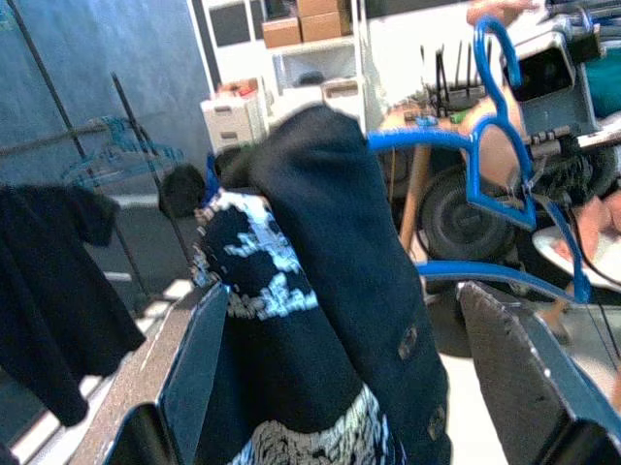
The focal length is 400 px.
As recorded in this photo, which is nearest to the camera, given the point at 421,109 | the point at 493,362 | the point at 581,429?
the point at 581,429

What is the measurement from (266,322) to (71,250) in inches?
37.86

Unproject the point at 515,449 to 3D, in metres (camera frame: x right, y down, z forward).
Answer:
(0.041, 0.044, 0.079)

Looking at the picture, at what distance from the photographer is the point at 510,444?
0.081m

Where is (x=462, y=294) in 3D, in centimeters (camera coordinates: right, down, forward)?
(4.1, 1.7, 10.9)

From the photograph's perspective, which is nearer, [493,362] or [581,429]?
[581,429]

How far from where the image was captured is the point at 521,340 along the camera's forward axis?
79 mm

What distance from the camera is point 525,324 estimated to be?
8.1 cm

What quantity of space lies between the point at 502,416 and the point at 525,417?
10 mm

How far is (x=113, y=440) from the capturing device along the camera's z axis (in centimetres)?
6.3

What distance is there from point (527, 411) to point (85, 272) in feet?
3.347

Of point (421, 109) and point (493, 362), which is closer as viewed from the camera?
point (493, 362)

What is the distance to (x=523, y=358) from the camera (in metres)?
0.077

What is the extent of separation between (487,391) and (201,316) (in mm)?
68

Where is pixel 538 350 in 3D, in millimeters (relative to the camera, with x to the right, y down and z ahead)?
(43, 23, 75)

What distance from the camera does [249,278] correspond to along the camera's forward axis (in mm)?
110

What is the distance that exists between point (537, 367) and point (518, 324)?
0.010 metres

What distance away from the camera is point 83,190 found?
92.7cm

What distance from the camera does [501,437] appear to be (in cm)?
8.5

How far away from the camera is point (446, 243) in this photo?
1047mm

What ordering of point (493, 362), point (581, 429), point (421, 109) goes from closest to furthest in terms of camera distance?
point (581, 429) < point (493, 362) < point (421, 109)
